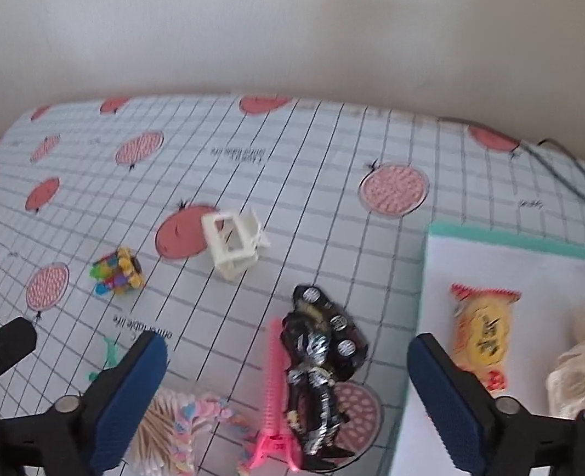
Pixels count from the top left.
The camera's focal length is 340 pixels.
Seen from the camera, the point at (x=171, y=18) lies at a depth of 16.6 in.
The distance between the lens and the pink hair clip @ (x=276, y=403) is 7.7 in.
Of the teal-rimmed tray @ (x=525, y=238) and the snack packet @ (x=484, y=337), the camera is closer to the snack packet.
In this photo, of the multicoloured toy @ (x=117, y=271) and the black toy car @ (x=319, y=364), the one closer to the camera is the black toy car.
